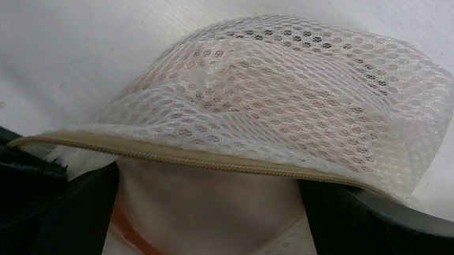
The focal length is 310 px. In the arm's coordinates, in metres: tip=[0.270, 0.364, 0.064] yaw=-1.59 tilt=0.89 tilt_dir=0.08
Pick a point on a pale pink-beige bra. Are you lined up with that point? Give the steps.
Pale pink-beige bra: at (202, 215)
Going straight down, the gripper lands at: (205, 161)
Gap right in the picture ≈ -0.001 m
Gap up in the picture ≈ -0.024 m
Picture right, in the arm's axes = (cos(yaw), sin(yaw)) = (cos(-1.59), sin(-1.59)) = (-0.019, -1.000)
Picture up, in the arm's axes = (-sin(yaw), cos(yaw)) = (1.000, -0.019)
Move = gap right × picture right + gap up × picture up = -0.001 × (-0.019, -1.000) + (-0.024) × (1.000, -0.019) = (-0.024, 0.001) m
Goal = tip + move = (0.270, 0.364) + (-0.024, 0.001) = (0.246, 0.365) m
Length of the move = √((-0.024)² + 0.001²) = 0.024 m
Lined up (within 0.02 m)? 0.024 ≥ 0.02, so no
